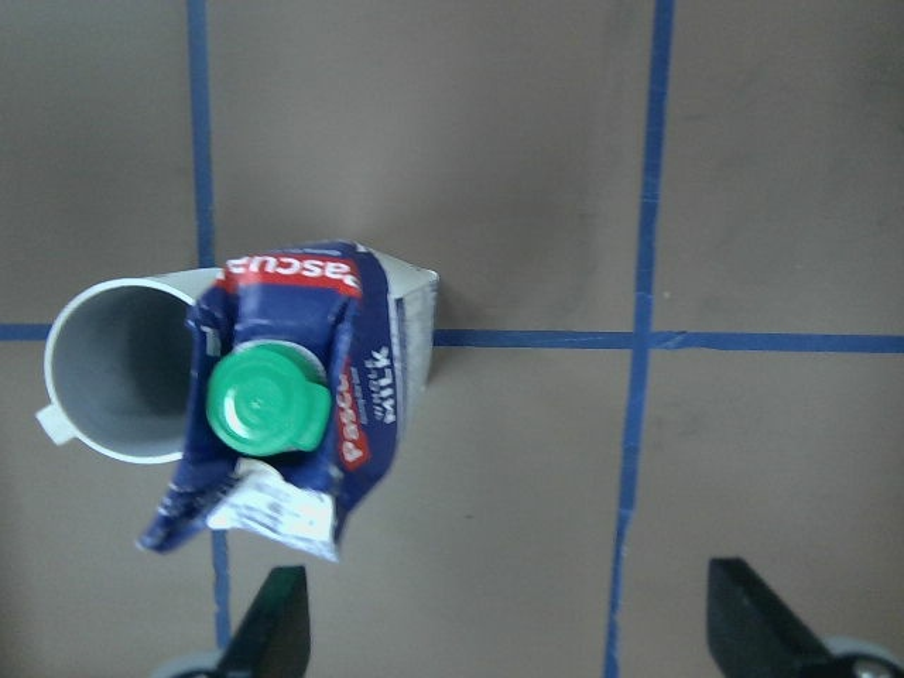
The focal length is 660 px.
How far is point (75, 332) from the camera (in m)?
0.29
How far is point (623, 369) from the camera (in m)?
0.37
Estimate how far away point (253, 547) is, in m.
0.40
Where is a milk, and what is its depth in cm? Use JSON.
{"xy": [297, 396], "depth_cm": 17.8}
